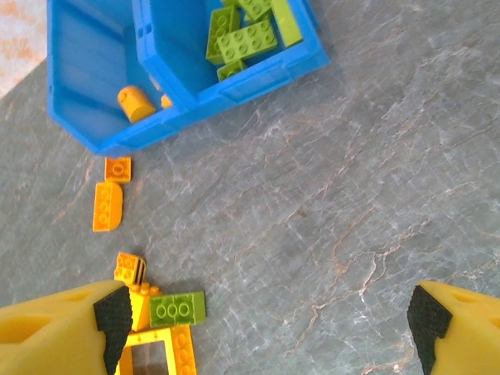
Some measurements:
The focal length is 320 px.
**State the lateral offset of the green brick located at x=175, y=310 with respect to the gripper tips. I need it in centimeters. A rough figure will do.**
left 10 centimeters

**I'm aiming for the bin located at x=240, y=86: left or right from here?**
left

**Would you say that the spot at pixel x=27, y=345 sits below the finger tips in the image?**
yes

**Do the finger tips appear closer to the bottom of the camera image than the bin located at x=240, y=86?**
yes

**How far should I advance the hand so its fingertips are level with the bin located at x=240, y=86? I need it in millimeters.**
269 millimeters

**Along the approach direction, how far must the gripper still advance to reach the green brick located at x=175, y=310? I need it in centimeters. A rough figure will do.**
19 centimeters

